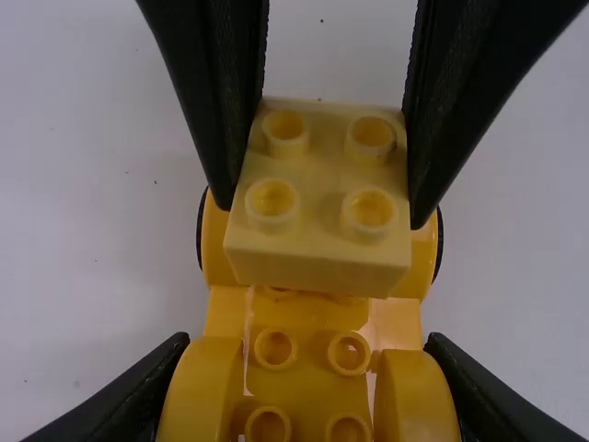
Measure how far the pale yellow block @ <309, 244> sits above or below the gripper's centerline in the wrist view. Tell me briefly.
Estimate: 4.0 cm up.
